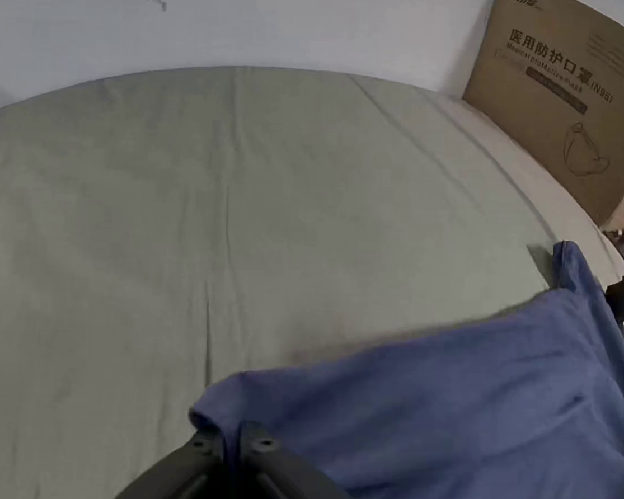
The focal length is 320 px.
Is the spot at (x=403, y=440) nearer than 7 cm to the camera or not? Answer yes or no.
no
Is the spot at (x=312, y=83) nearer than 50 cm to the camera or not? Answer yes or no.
no
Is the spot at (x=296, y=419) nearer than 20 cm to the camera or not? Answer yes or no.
yes
